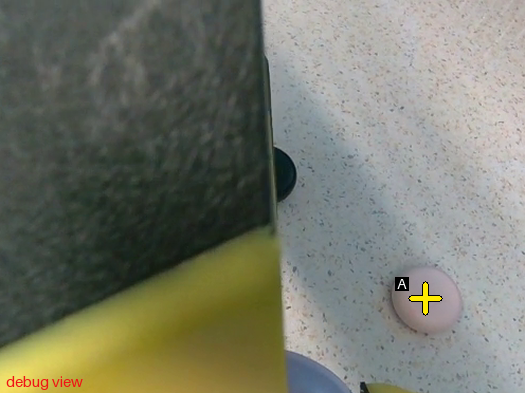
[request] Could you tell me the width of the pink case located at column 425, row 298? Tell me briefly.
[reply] 1.9 inches, roughly.
